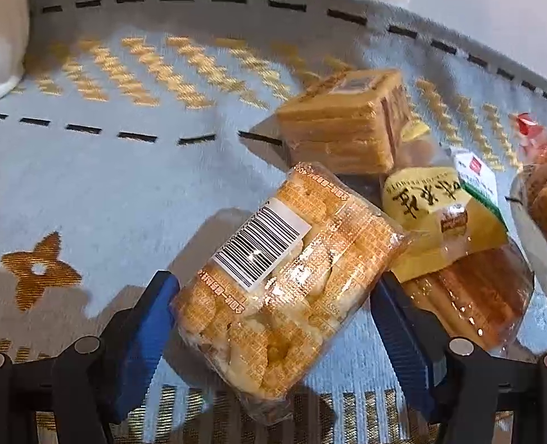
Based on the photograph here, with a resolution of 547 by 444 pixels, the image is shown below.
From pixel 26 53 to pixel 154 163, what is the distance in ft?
0.591

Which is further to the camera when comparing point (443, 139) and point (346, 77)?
point (443, 139)

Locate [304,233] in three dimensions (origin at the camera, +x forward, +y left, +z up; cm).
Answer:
(10.7, -1.0, -0.4)

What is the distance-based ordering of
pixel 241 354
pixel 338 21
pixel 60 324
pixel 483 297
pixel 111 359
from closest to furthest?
1. pixel 111 359
2. pixel 241 354
3. pixel 60 324
4. pixel 483 297
5. pixel 338 21

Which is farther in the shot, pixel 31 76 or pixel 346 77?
pixel 31 76

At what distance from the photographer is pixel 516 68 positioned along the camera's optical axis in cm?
21.7

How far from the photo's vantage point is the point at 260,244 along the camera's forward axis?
0.106 m

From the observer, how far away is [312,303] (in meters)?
0.100

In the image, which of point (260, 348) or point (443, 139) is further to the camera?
point (443, 139)

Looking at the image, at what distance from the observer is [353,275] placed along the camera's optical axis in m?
0.102

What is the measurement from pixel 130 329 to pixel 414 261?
120 mm

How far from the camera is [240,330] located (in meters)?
0.098

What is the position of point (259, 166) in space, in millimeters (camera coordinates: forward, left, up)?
(183, 8, 30)

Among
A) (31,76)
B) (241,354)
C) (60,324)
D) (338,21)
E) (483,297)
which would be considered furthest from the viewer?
(31,76)

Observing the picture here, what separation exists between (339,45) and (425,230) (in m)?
0.132

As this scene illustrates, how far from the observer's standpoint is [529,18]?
0.761 ft

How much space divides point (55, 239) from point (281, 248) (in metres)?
0.113

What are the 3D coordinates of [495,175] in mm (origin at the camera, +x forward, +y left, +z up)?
(268, -204, 38)

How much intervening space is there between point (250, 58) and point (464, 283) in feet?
0.650

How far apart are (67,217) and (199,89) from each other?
0.419 ft

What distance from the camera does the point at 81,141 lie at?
0.609 feet

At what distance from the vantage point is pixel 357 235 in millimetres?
106

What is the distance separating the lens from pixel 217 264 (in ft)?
0.345
